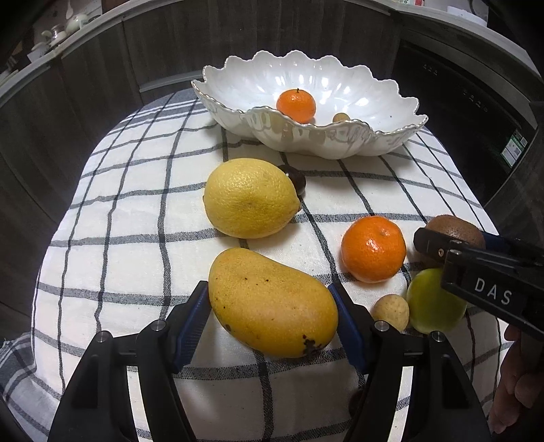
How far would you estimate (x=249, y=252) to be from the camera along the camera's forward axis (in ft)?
0.384

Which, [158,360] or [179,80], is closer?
[158,360]

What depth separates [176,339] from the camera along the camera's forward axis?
2.64 inches

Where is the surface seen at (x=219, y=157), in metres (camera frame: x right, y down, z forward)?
(-0.052, -0.076, 0.204)

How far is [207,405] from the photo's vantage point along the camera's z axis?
89 mm

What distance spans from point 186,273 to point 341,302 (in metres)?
0.104

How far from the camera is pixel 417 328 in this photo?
0.102 m

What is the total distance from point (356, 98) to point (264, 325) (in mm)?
342

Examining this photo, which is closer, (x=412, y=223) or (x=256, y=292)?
(x=256, y=292)

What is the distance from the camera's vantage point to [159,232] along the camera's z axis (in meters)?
0.154

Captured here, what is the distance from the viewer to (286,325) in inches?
3.32

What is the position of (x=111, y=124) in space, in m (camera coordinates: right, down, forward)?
(-0.714, -0.481, 0.649)

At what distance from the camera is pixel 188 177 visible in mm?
189

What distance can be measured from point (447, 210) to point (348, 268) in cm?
16.8

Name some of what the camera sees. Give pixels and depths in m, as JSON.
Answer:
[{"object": "yellow mango", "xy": [272, 303], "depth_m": 0.090}, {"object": "lemon", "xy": [250, 197], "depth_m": 0.117}, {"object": "small tan fruit", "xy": [392, 311], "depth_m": 0.104}]

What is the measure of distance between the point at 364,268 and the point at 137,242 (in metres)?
0.171

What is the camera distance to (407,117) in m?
0.191

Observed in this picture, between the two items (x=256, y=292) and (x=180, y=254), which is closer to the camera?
(x=256, y=292)
